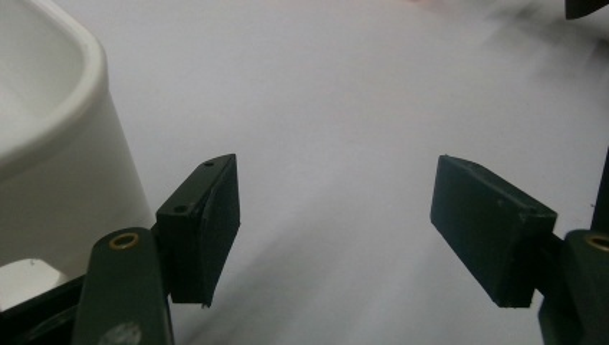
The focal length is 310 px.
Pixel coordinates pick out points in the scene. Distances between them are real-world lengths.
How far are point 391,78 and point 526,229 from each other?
182mm

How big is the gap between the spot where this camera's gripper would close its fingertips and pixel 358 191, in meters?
0.057

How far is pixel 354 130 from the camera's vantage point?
0.627ft

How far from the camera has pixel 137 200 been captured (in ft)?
0.473

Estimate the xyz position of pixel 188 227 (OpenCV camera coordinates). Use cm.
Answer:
(-2.5, 1.2, 6.7)

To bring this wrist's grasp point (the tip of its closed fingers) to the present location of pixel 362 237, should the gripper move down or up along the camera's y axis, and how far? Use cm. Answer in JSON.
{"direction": "down", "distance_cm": 2.9}

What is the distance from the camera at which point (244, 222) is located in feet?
0.480

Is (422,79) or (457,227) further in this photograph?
(422,79)

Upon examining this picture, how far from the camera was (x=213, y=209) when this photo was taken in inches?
3.03

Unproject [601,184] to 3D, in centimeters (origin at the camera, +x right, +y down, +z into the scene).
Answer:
(18.4, 0.7, 19.2)

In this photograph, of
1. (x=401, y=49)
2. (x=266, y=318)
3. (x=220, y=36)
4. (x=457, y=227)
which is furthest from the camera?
(x=401, y=49)

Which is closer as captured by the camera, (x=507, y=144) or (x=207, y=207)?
(x=207, y=207)

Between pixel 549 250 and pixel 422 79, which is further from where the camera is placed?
pixel 422 79

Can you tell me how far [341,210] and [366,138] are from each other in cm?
5.4

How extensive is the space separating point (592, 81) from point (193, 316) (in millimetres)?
353

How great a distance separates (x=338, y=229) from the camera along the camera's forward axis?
15.0 centimetres

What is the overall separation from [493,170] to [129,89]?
0.224 meters

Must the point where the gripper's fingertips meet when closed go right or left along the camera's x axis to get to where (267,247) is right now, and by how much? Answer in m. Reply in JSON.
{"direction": "left", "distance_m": 0.026}

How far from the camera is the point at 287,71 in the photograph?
0.216 metres

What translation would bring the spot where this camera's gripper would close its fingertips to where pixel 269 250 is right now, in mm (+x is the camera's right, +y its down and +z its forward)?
(-26, 33, 28)

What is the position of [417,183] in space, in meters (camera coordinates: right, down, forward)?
(0.063, 0.006, 0.174)

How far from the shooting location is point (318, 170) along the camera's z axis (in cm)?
16.9

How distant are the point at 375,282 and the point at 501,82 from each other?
20.7 cm

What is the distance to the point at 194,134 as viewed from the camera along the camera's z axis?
0.172 m

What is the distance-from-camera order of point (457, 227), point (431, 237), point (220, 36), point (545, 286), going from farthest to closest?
point (220, 36) > point (431, 237) > point (457, 227) > point (545, 286)

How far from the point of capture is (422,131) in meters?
0.199

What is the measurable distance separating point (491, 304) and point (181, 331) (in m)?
0.132
